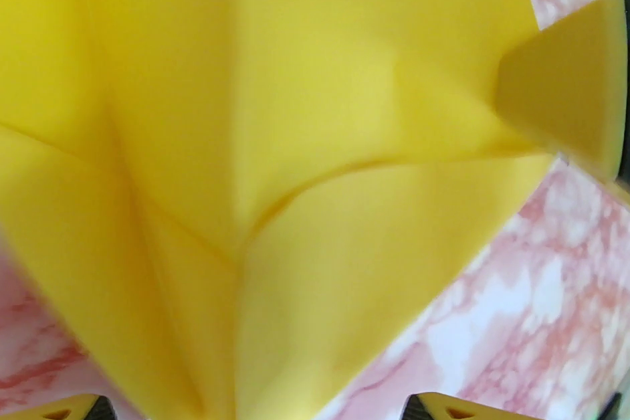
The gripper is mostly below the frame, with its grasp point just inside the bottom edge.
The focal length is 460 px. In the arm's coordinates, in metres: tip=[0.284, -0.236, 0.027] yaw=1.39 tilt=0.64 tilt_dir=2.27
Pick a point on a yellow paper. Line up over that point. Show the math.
Yellow paper: at (215, 91)
Spot straight below the gripper: (217, 394)
Gap right in the image ≈ -0.007 m
Gap up in the image ≈ 0.065 m
Image right, in the arm's axes = (cos(yaw), sin(yaw)) = (cos(1.39), sin(1.39)) = (0.180, 0.984)
Image up, in the arm's axes = (-sin(yaw), cos(yaw)) = (-0.984, 0.180)
Move = gap right * image right + gap up * image up = -0.007 * (0.180, 0.984) + 0.065 * (-0.984, 0.180) = (-0.065, 0.005) m
New position = tip + move = (0.284, -0.236) + (-0.065, 0.005) = (0.219, -0.231) m
Length of the move = sqrt((-0.065)^2 + 0.005^2) = 0.065 m
Lined up to begin with (within 0.02 m)? 0.065 >= 0.02, so no
